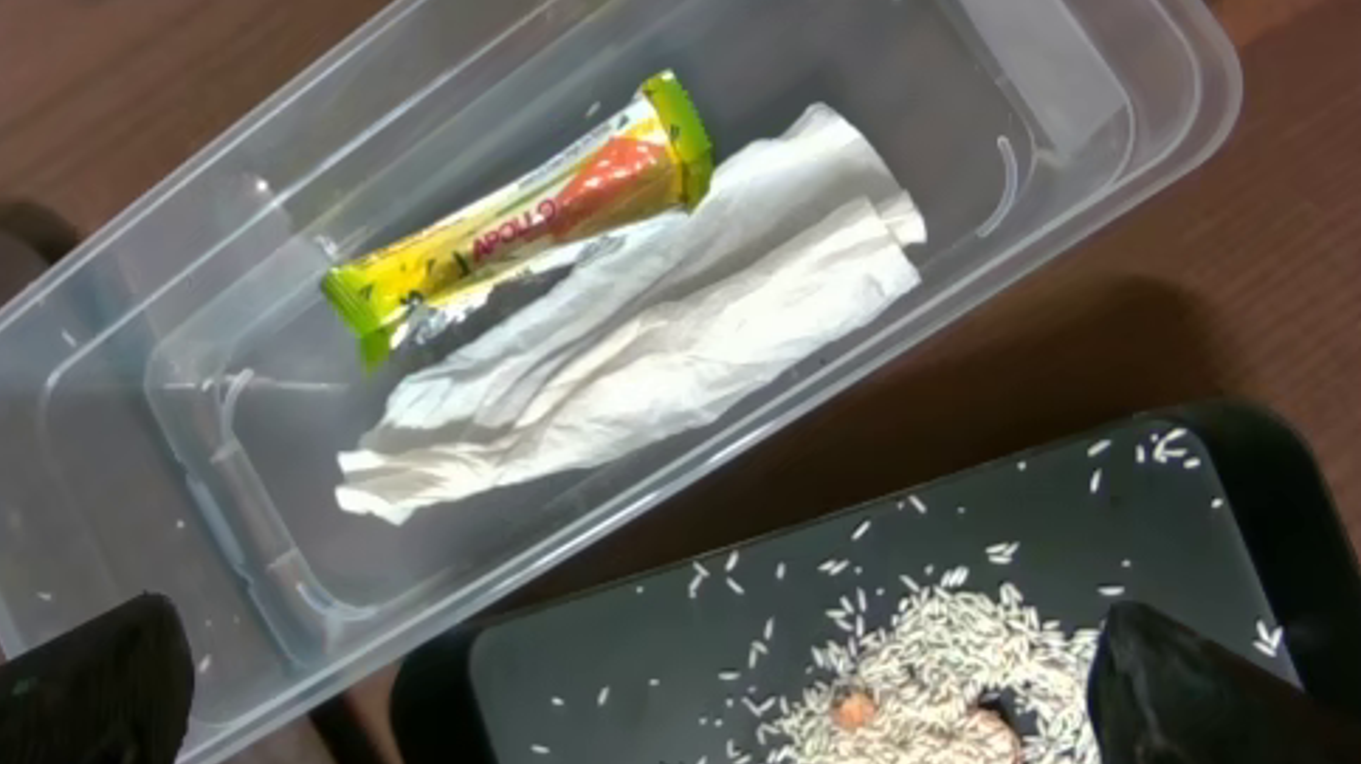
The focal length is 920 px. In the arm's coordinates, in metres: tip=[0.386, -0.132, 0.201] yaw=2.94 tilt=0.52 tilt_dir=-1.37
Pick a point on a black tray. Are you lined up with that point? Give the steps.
Black tray: pixel (1210, 534)
Going straight down, the gripper lands at: (773, 479)
Error right in the image ≈ 0.129 m
Error up in the image ≈ -0.013 m
Image right, in the arm's axes = (cos(yaw), sin(yaw)) = (cos(2.94), sin(2.94)) = (-0.980, 0.200)
Image up, in the arm's axes = (-sin(yaw), cos(yaw)) = (-0.200, -0.980)
Move = error right × image right + error up × image up = 0.129 × (-0.980, 0.200) + (-0.013) × (-0.200, -0.980) = (-0.124, 0.039) m
Goal = tip + move = (0.386, -0.132) + (-0.124, 0.039) = (0.262, -0.093) m
Distance to move = √((-0.124)² + 0.039²) = 0.130 m
Lined up (within 0.02 m)? 0.130 ≥ 0.02, so no
